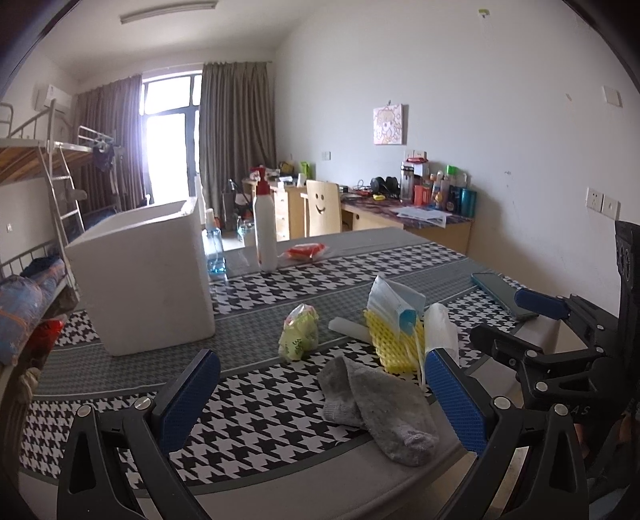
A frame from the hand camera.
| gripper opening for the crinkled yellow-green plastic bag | 4 cm. |
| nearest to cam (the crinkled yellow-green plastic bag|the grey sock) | The grey sock. |
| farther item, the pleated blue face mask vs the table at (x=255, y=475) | The pleated blue face mask. |
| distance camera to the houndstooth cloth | 19 cm. |
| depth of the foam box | 22 cm. |
